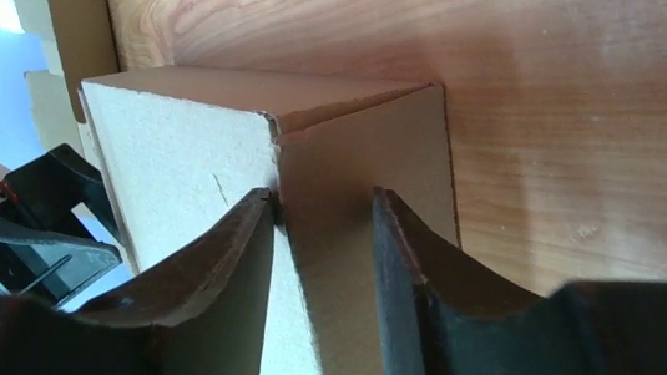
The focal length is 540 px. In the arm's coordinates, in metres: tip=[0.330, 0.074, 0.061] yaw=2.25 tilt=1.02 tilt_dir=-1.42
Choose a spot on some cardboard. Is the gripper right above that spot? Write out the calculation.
Cardboard: pixel (210, 133)
Where the gripper would land: (438, 150)
Offset right in the image ~ -0.039 m
Offset up in the image ~ 0.009 m
Image right, in the arm's axes = (cos(yaw), sin(yaw)) = (cos(2.25), sin(2.25)) = (-0.628, 0.778)
Image up, in the arm's axes = (-sin(yaw), cos(yaw)) = (-0.778, -0.628)
Move = offset right * image right + offset up * image up = -0.039 * (-0.628, 0.778) + 0.009 * (-0.778, -0.628) = (0.017, -0.036) m
Target = tip + move = (0.330, 0.074) + (0.017, -0.036) = (0.347, 0.038) m
Length of the move = sqrt(0.017**2 + (-0.036)**2) = 0.040 m
Lined up (within 0.02 m)? 0.040 >= 0.02, so no
